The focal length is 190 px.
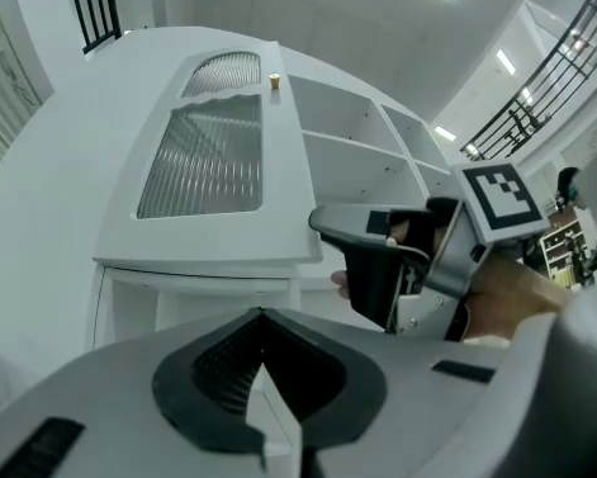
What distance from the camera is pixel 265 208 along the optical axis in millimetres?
208

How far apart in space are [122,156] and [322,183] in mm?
702

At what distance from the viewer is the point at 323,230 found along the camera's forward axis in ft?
0.58

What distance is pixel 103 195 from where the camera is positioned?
0.40 metres

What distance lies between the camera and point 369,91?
4.056 feet

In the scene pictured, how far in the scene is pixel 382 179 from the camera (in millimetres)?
599

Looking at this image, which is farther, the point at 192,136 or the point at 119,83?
the point at 119,83

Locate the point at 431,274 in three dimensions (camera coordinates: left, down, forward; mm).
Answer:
(-84, 24, 113)

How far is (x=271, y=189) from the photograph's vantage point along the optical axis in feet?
0.71

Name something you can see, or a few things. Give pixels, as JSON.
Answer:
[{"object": "door", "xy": [222, 160]}]

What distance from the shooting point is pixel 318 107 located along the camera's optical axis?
61.9cm

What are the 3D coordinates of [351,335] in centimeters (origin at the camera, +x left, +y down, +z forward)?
(-2.3, 4.1, 8.0)

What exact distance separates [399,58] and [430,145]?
4056 mm

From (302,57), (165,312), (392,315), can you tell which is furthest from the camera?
(302,57)

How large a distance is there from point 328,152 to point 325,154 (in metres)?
0.01

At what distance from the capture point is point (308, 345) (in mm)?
74

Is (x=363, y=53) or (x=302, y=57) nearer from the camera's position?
(x=302, y=57)

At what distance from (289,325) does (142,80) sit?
126.2cm
